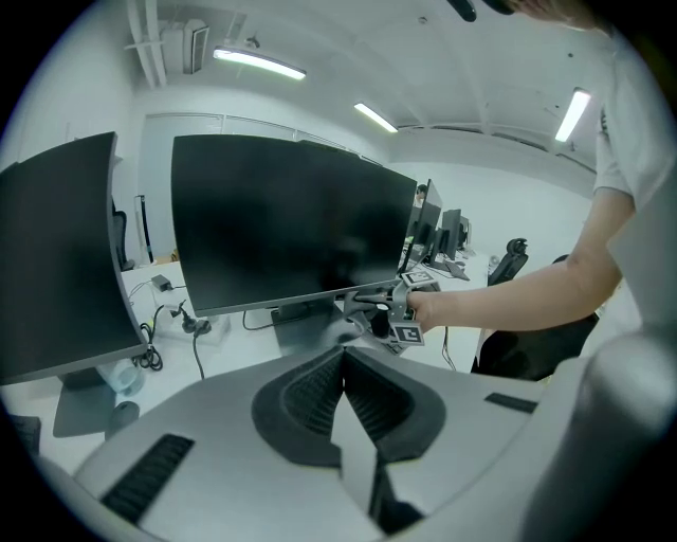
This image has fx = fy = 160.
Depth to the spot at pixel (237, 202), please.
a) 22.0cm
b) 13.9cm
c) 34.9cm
a
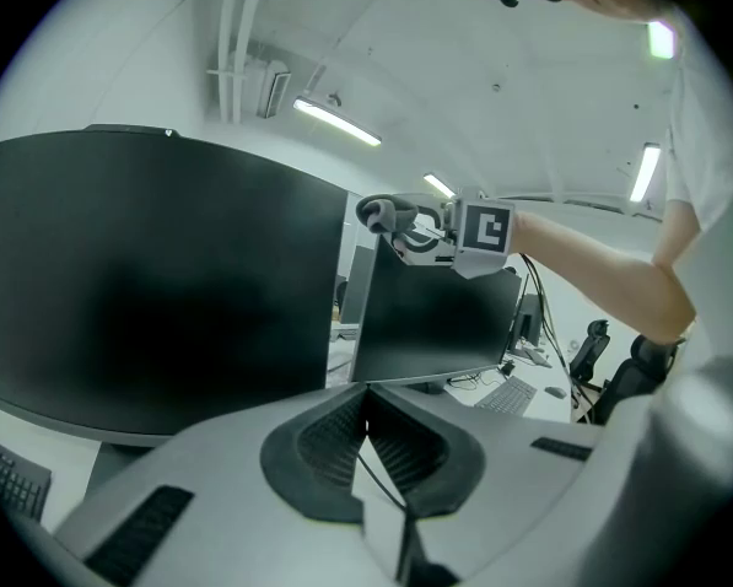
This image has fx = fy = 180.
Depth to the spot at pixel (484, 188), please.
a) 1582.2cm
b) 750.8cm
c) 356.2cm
c
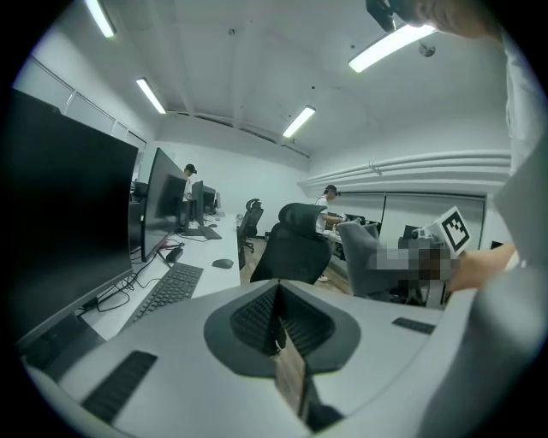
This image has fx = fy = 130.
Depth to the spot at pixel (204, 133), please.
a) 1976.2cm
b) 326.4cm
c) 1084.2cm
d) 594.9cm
b
